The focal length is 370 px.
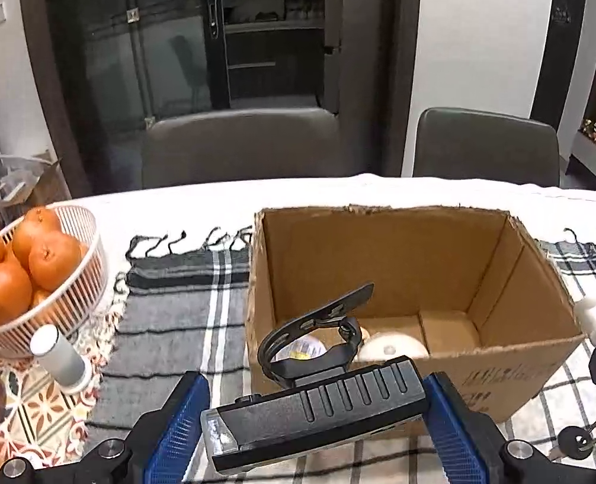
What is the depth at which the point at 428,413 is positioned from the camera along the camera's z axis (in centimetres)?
10.1

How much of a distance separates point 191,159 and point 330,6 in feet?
3.735

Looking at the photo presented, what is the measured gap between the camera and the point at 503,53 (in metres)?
1.183

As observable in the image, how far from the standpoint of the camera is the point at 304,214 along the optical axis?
0.302 metres

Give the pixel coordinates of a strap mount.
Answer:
[313, 340]

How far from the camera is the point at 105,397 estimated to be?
0.318m

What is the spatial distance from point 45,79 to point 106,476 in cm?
175.0

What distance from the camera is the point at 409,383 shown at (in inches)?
4.04

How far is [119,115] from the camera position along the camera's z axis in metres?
1.454

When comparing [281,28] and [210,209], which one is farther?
[281,28]

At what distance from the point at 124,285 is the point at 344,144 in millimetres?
1473

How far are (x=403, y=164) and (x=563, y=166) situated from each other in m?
1.895

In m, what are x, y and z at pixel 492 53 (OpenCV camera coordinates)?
(0.772, -0.797, 1.192)

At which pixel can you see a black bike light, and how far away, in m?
(319, 412), 0.099 m

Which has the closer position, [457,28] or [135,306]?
[135,306]

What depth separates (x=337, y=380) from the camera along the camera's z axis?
0.107 m

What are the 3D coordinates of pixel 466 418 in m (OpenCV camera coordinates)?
(0.045, 0.046, 0.081)

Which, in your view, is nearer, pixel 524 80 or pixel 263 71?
pixel 524 80

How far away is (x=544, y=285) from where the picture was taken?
0.810 feet

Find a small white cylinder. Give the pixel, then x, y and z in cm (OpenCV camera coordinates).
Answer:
(61, 358), at (-24.5, 11.1, 30.3)

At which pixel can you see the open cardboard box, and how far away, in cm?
(497, 260), 32.2 cm
